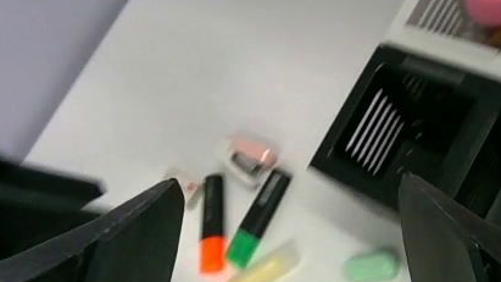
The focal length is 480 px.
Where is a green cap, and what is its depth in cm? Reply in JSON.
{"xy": [244, 244], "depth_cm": 47.6}
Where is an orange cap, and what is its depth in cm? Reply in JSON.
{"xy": [213, 244], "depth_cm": 49.2}
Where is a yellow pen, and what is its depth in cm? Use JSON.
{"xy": [271, 267], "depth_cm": 45.6}
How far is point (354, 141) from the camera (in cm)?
36.2
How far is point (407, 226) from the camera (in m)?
0.137
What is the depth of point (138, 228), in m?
0.111
